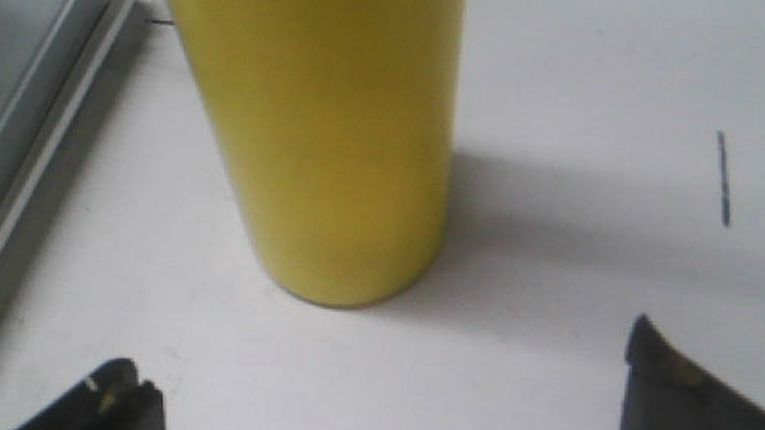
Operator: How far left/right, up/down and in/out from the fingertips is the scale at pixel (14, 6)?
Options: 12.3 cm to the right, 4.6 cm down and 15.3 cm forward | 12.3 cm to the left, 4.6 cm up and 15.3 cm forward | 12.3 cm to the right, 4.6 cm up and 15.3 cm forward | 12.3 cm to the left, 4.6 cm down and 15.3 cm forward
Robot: 12.3 cm to the left, 4.6 cm up and 15.3 cm forward
